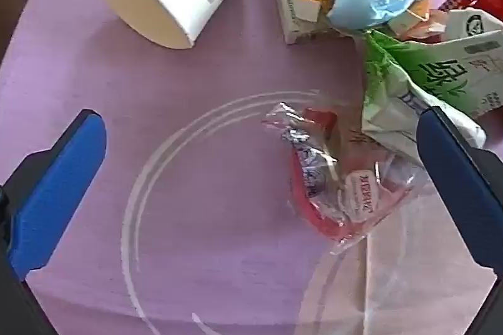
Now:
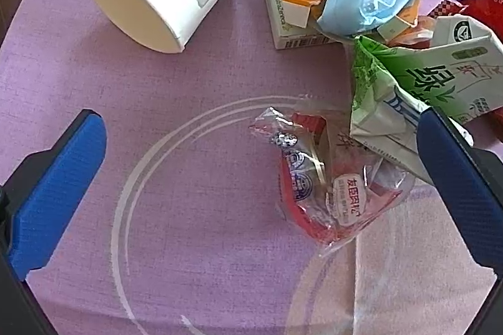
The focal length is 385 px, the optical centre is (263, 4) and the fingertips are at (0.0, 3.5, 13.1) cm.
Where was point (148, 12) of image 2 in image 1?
[157, 7]
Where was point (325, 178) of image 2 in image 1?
[337, 174]
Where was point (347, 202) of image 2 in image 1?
[359, 198]
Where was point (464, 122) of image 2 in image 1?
[476, 117]
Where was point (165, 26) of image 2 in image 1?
[175, 22]
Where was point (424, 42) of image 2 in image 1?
[436, 36]
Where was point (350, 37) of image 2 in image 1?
[361, 32]
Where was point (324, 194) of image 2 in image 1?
[336, 190]
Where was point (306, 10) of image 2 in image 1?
[316, 4]
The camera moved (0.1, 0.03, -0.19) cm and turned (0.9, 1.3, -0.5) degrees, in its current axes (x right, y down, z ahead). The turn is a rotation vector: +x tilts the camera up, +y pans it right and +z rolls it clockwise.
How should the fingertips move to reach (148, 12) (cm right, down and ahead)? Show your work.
In image 1: (157, 7)
Lens distortion: small
Without the rotation = (157, 7) rotated by (-0.9, -1.3, 0.5) degrees = (147, 12)
Shift in x = 147 - 148 = -1 px, too small to triangulate
Depth by eye ≈ 19.7 cm
Right of the camera ≈ -6.1 cm
Down from the camera ≈ 0.4 cm
From the fingertips = (right, down, depth) - fingertips = (-6.1, 0.4, 19.7) - (0.0, 3.5, 13.1) = (-6.1, -3.1, 6.6) cm
Would the fingertips close on that exact spot? no
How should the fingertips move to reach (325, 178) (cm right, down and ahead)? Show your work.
In image 1: (337, 174)
Lens distortion: too large to triangulate
Depth by eye ≈ 14.2 cm
Right of the camera ≈ 2.5 cm
Down from the camera ≈ 7.0 cm
From the fingertips = (right, down, depth) - fingertips = (2.5, 7.0, 14.2) - (0.0, 3.5, 13.1) = (2.5, 3.5, 1.1) cm
Would the fingertips close on that exact spot? no
